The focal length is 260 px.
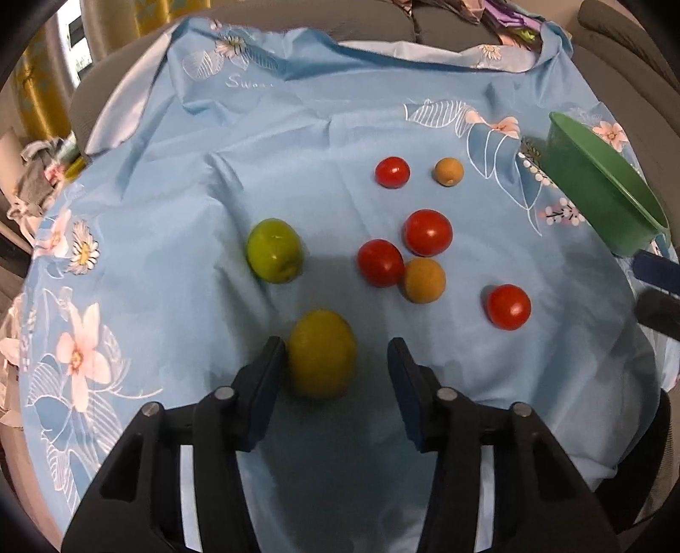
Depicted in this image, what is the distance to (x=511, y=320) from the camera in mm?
127

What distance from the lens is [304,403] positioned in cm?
12.0

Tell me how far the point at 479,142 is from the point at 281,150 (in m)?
0.202

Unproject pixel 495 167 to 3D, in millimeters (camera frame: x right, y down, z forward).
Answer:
(159, -113, 215)

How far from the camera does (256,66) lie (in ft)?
1.095

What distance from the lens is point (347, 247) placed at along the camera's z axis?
0.173 metres

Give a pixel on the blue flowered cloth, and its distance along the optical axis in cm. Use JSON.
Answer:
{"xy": [298, 127], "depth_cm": 20.4}

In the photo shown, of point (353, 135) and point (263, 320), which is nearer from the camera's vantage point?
point (263, 320)

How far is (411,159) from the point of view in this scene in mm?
223

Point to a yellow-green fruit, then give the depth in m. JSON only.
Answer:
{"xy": [321, 352], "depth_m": 0.108}

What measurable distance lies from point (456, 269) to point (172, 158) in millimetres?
257

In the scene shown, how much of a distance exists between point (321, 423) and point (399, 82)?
484mm

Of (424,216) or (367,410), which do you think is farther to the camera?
(424,216)

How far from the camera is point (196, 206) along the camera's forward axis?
0.153 m

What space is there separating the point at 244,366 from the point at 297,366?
0.077 ft

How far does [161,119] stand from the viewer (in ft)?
0.919

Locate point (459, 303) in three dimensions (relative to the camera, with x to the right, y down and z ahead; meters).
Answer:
(0.074, 0.016, 0.151)

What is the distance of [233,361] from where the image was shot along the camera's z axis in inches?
4.15

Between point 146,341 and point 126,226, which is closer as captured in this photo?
point 146,341

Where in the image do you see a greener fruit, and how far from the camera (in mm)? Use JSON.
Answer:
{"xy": [273, 249], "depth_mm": 139}
